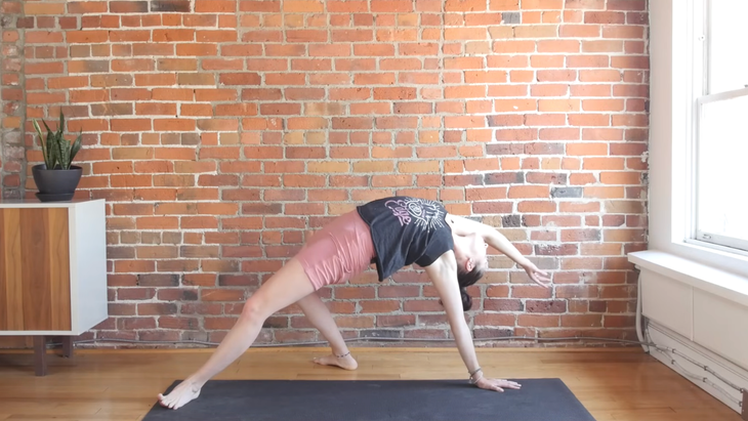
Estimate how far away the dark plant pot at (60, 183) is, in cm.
347.5
